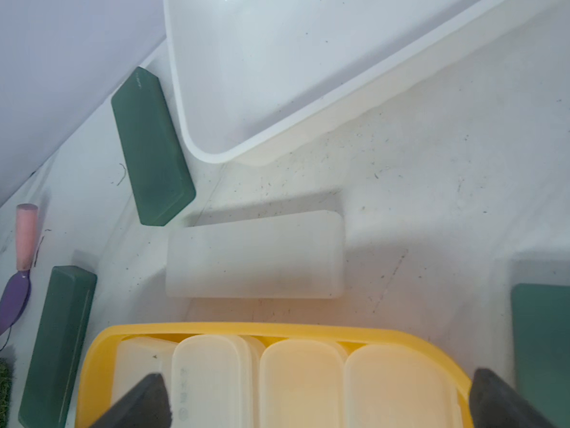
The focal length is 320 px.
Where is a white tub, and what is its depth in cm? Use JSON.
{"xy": [315, 15], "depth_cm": 33.1}
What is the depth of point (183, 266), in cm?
33.3
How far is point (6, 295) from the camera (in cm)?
53.8
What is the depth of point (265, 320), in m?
0.309
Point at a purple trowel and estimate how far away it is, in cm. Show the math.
Pixel: (14, 300)
Edge pixels: (6, 329), (32, 204)
Apparent size = √((32 - 6)² + (329 - 204)²) = 128 px
True size ≈ 19.4 cm
Depth = focal length × true size / apparent size = 320 × 19.4 / 128 = 48.5 cm
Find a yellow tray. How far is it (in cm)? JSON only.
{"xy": [93, 396], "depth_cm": 31.0}
